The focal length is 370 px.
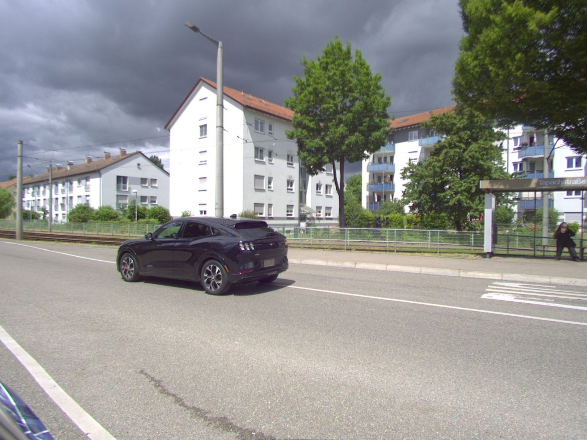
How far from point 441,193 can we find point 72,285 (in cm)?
2274

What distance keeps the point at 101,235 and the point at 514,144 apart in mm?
43806

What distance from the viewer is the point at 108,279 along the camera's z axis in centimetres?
946

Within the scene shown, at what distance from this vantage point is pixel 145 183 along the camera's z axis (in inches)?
2285

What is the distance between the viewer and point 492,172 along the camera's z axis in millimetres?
23707

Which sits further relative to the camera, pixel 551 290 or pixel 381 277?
pixel 381 277

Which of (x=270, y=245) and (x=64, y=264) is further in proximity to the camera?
(x=64, y=264)

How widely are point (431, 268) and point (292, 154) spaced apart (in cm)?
3129

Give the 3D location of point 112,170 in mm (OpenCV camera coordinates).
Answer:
(-26422, -7053, 54077)

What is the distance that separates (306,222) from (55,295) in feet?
119

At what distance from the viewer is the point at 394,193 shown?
5121 centimetres

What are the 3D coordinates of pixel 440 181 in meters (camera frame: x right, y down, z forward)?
(9.75, -2.49, 24.09)

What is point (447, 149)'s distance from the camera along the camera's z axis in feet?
87.5

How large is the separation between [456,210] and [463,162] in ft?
17.9

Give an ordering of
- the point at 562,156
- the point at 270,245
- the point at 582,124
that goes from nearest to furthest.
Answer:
1. the point at 270,245
2. the point at 582,124
3. the point at 562,156

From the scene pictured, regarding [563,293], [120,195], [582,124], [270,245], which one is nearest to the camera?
[270,245]

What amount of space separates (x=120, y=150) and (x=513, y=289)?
6195 cm

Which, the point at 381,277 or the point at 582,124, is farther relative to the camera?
the point at 582,124

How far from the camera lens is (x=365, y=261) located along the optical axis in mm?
11538

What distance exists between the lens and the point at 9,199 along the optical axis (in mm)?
76578

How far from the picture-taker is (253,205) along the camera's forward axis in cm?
3566

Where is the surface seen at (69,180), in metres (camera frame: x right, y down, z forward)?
(-37.15, -6.40, 61.57)

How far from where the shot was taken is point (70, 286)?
333 inches
